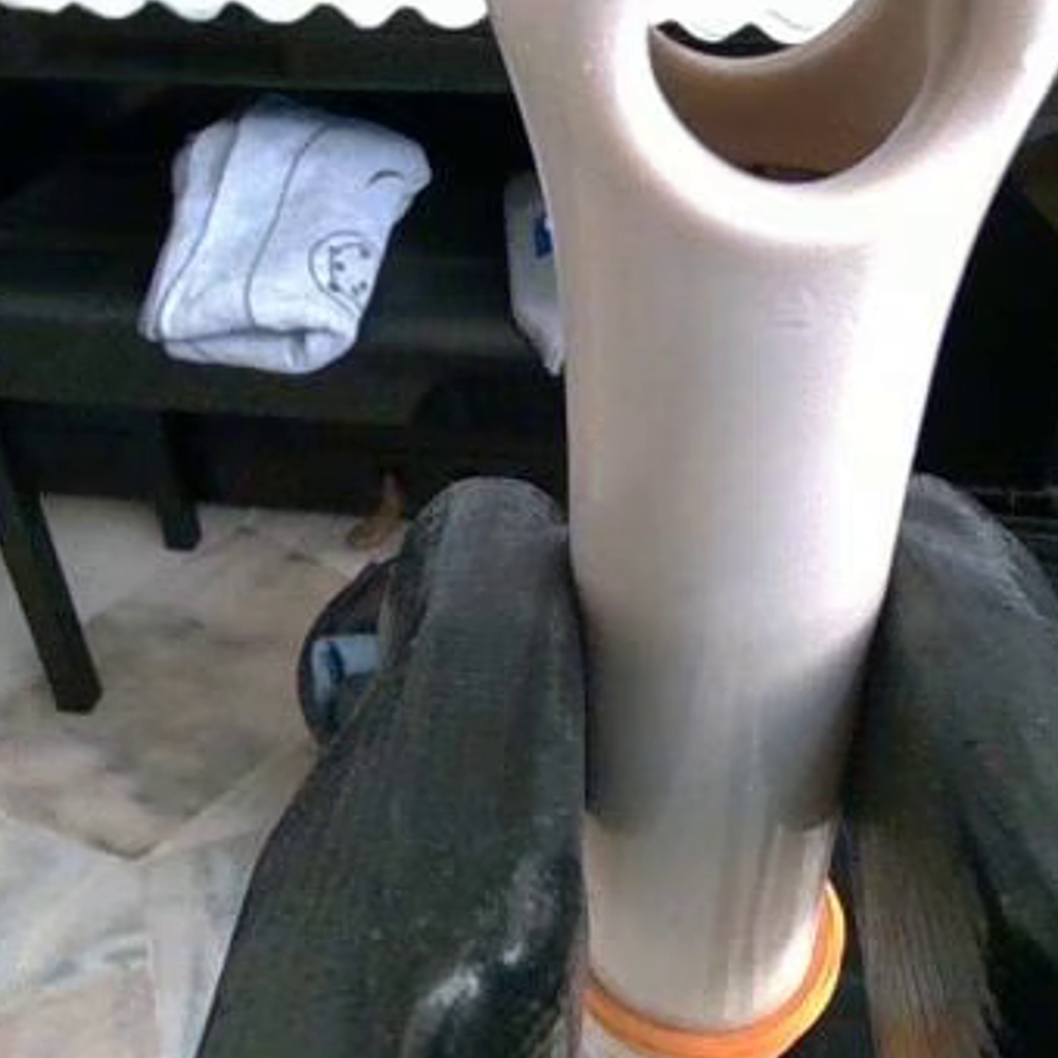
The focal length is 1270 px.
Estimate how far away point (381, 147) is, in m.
0.94
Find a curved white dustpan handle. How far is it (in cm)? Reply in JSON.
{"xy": [751, 322], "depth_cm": 6.4}
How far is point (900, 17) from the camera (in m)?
0.06
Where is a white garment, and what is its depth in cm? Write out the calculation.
Position in the image: (297, 194)
Opposite edges: (177, 214), (377, 269)
Apparent span = sqrt((377 - 177)^2 + (269 - 214)^2) = 207 px
True span: about 14.6 cm
Depth = focal length * true span / apparent span = 1270 * 14.6 / 207 = 89.6 cm
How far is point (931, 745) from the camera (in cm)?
6.9
